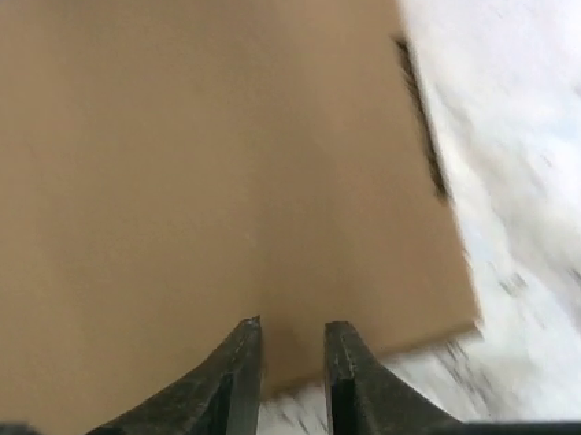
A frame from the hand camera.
1. Compare the depth of point (113, 86) and point (459, 34); which is closer to the camera?
A: point (113, 86)
B: point (459, 34)
A
2. Compare the depth of point (481, 100) and point (26, 231); which is closer to the camera?
A: point (26, 231)
B: point (481, 100)
A
3. Compare the depth of point (467, 181) and point (348, 220); which is closer to the camera?
A: point (348, 220)
B: point (467, 181)
A
4. Is the separation between point (467, 404) and the camera under 0.3m?
A: Yes
B: No
A
